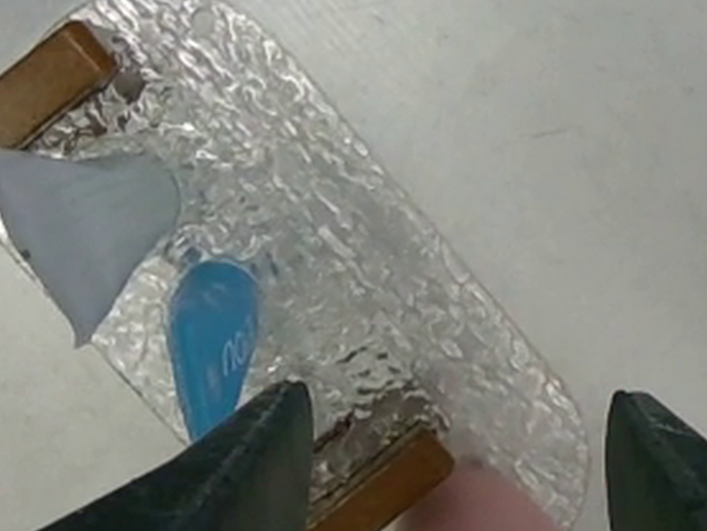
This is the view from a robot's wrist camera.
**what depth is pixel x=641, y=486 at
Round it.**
11 centimetres

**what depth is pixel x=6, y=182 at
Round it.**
24 centimetres

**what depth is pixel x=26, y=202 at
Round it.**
24 centimetres

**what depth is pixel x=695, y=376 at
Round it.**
43 centimetres

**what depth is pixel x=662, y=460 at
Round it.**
11 centimetres

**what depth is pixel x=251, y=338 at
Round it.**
31 centimetres

